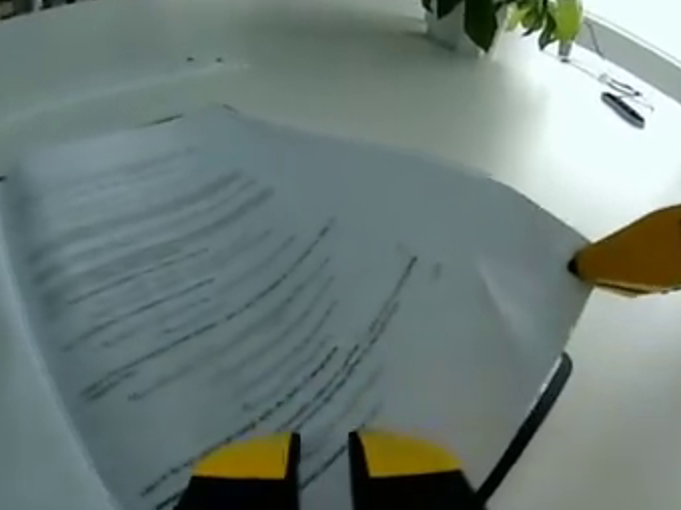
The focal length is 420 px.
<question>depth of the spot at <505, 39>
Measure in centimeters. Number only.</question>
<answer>89.4</answer>
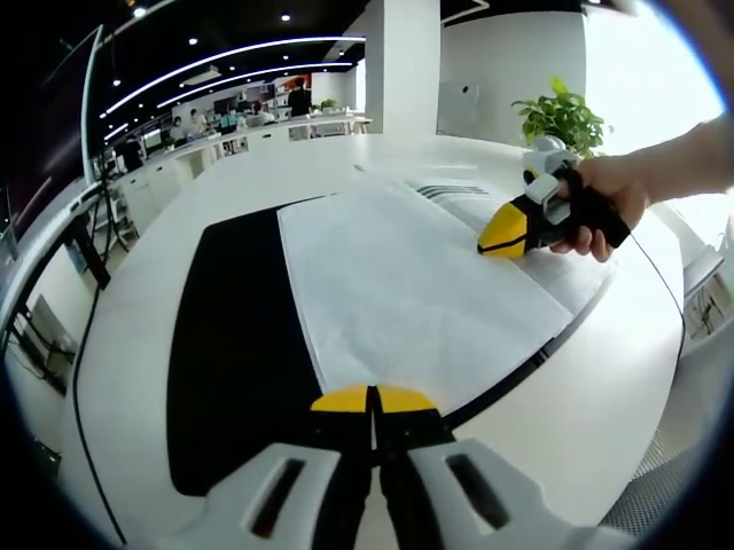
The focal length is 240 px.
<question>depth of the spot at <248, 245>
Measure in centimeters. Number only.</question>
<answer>23.7</answer>
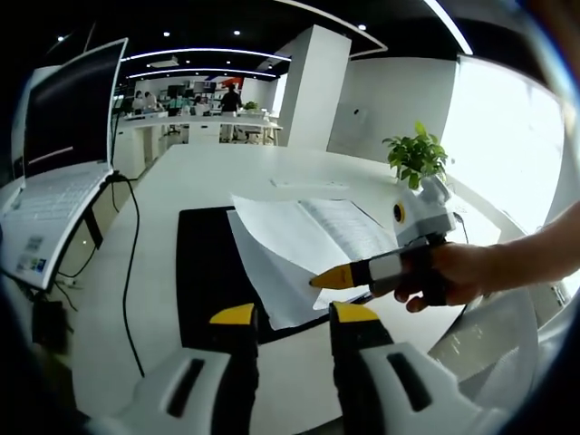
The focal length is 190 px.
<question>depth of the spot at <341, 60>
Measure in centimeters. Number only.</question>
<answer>225.3</answer>
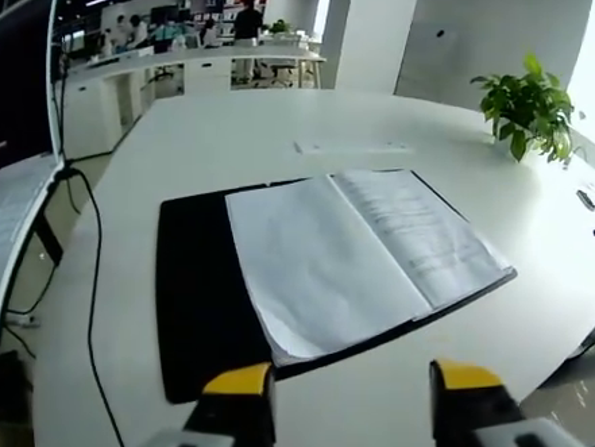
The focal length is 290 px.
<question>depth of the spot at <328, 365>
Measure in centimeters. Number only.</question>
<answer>24.9</answer>
